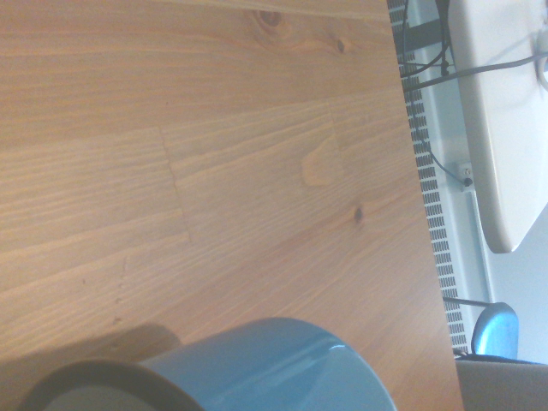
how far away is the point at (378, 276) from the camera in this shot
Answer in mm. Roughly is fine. 318
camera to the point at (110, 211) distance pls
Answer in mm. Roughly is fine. 170
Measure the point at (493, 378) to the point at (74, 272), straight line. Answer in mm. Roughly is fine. 753
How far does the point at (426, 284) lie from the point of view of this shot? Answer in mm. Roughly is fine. 379
